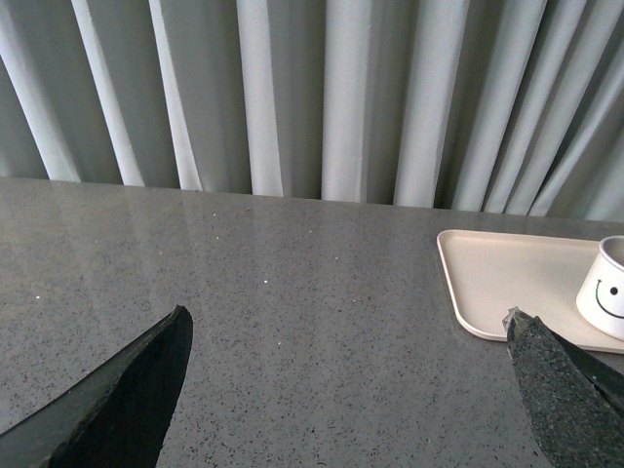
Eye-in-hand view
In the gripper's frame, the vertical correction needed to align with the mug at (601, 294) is 7.5 inches down.
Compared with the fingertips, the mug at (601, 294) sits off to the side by 12.0 inches right.
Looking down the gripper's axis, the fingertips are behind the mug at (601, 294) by 9.9 inches.
